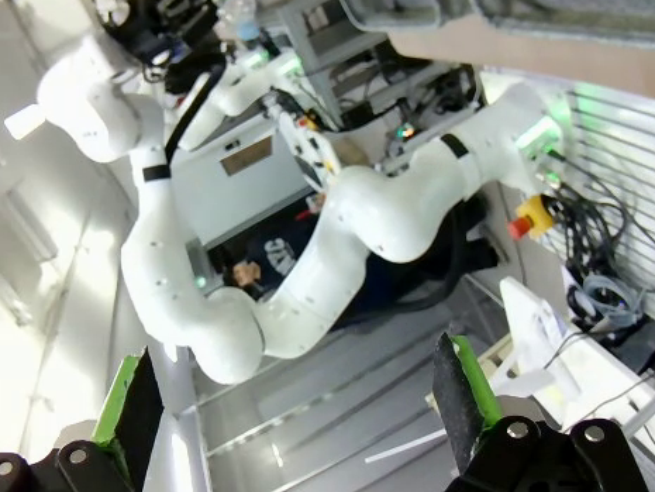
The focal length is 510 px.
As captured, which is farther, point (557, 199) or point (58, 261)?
point (58, 261)

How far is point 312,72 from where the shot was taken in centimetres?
214.2

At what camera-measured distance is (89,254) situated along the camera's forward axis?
4.046m

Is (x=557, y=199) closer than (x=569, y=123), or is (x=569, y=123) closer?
(x=569, y=123)

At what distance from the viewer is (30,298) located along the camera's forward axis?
268.1 cm

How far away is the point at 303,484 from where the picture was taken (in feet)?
11.215

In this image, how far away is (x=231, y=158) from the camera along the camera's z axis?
3775 millimetres

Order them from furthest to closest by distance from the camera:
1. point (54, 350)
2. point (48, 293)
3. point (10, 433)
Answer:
point (48, 293), point (54, 350), point (10, 433)

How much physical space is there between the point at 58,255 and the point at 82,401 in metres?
1.233

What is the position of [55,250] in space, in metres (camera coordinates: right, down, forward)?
(-1.905, 0.045, 3.285)

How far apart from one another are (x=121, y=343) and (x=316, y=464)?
1.714 m

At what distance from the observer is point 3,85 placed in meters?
3.860

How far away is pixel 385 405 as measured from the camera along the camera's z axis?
379.8 centimetres

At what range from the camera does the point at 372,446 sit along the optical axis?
353.2cm

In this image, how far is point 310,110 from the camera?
8.200ft

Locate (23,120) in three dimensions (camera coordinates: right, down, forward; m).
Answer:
(-2.730, -1.120, 3.991)

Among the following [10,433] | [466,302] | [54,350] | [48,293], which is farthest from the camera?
[466,302]

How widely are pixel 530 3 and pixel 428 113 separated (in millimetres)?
2244

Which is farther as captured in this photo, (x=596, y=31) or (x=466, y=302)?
(x=466, y=302)

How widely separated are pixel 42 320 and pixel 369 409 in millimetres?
2411

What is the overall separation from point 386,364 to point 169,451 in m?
1.836

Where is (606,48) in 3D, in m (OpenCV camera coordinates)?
(0.287, -0.193, 0.443)

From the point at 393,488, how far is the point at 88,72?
331.4 centimetres
